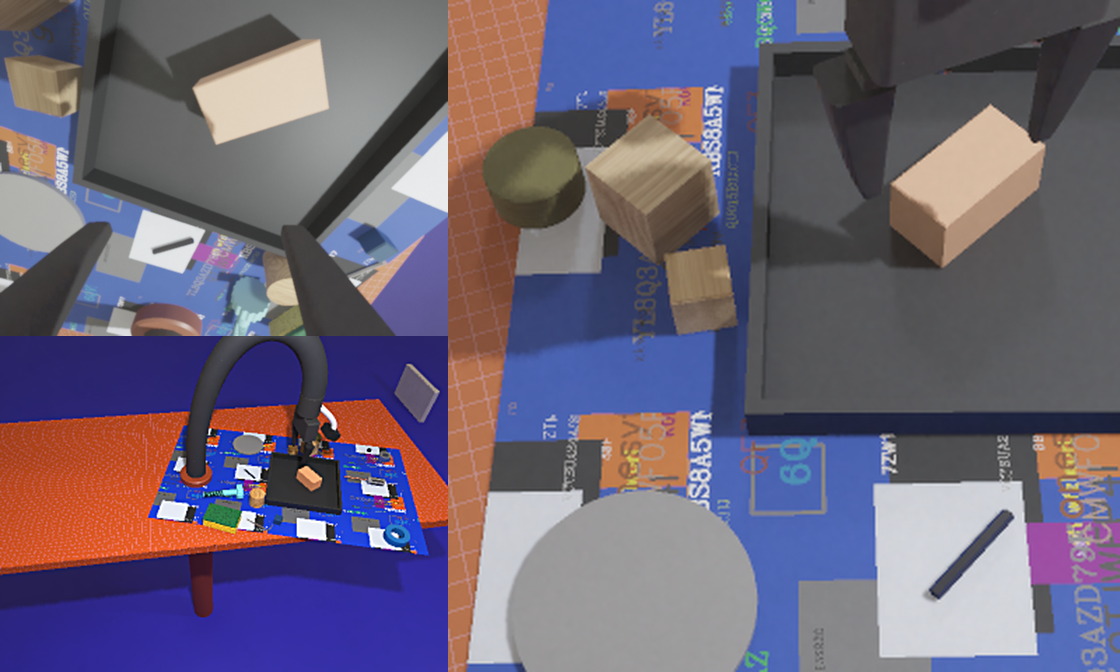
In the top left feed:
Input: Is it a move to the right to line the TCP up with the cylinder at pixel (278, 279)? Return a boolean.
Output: True
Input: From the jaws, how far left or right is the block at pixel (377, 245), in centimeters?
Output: Estimate: 13.8 centimeters right.
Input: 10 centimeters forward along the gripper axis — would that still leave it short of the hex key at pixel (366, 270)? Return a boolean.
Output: False
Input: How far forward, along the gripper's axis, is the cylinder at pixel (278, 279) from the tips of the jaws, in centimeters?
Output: Roughly 5.3 centimeters ahead of the tips.
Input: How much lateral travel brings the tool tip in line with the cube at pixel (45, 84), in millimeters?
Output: 89 millimeters left, roughly.
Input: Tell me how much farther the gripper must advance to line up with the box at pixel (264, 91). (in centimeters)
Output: Roughly 5.5 centimeters.
